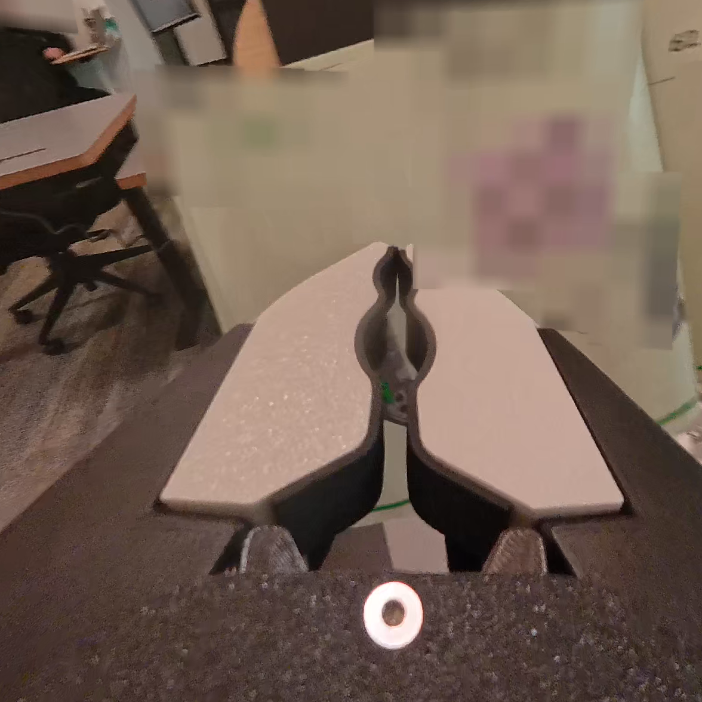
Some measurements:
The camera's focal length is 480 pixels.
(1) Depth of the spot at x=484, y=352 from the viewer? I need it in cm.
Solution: It's 8.8 cm away.
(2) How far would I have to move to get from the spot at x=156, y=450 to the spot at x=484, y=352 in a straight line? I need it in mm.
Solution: Roughly 56 mm in a straight line.
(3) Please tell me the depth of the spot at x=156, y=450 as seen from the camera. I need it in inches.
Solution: Close to 3.0 in.
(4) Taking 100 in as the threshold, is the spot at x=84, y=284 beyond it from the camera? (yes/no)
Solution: no
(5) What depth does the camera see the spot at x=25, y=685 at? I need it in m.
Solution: Its depth is about 0.055 m.
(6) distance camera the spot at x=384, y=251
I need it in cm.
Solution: It's roughly 11.6 cm from the lens.
